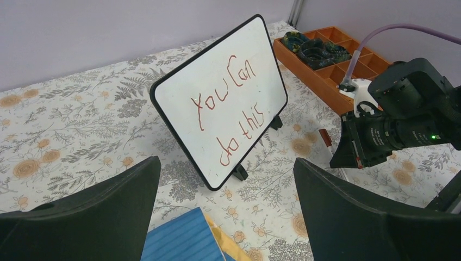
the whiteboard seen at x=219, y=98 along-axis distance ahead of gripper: 21.8 centimeters
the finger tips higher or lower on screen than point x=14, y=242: higher
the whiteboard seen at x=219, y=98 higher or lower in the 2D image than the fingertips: higher
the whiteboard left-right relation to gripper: left
